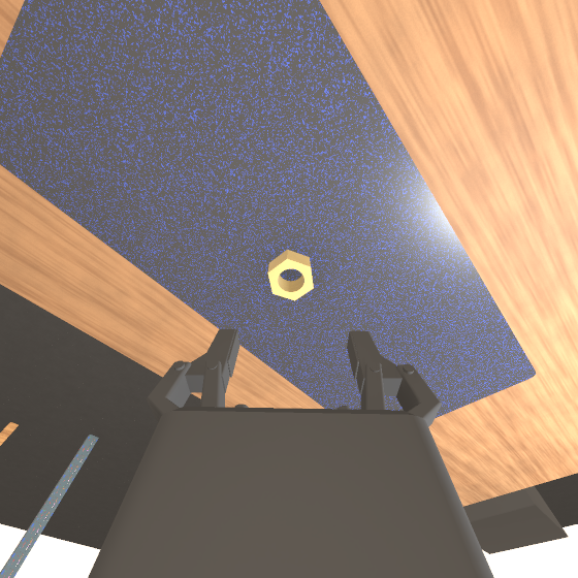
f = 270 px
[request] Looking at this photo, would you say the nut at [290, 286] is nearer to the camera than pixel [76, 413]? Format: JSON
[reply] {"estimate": true}
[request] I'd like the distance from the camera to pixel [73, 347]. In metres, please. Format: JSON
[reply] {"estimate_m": 1.441}
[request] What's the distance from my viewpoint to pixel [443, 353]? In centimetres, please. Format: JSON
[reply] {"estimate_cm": 31.8}
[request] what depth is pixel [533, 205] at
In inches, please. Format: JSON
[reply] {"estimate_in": 8.9}
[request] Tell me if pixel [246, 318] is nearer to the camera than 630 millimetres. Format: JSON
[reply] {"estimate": true}
